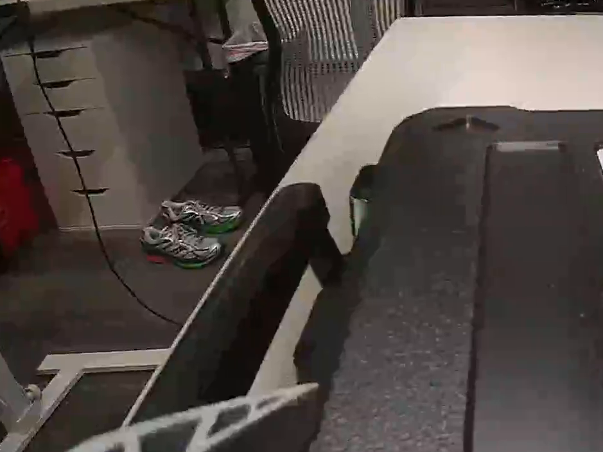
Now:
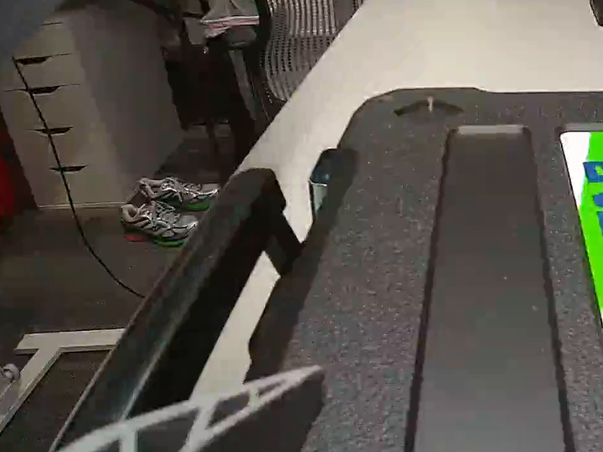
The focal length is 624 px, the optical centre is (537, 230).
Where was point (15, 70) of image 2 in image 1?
[41, 93]
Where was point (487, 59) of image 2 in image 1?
[515, 81]
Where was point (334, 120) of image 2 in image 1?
[369, 141]
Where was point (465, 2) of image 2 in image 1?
[490, 26]
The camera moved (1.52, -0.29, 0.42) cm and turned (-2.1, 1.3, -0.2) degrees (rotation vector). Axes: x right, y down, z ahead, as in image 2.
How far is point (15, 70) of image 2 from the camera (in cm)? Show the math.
Match in image 1: (41, 93)
Lens distortion: too large to triangulate
Estimated depth ≈ 182.4 cm
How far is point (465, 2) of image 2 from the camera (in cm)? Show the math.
Match in image 1: (490, 26)
Lens distortion: small
With the camera's turn undone = (490, 26) rotated by (2.1, -1.3, 0.2) degrees = (476, 0)
Shift in x = 476 - 465 = 11 px
Pixels from centre = 476 - 537 = -61 px
Depth = (focal length * move right - pixels from centre * move ahead) / shift = (624 * 1.52 - (-61) * 0.42) / 11 = (948.48 - (-25.62)) / 11 = 974.1 / 11 = 88.6 cm
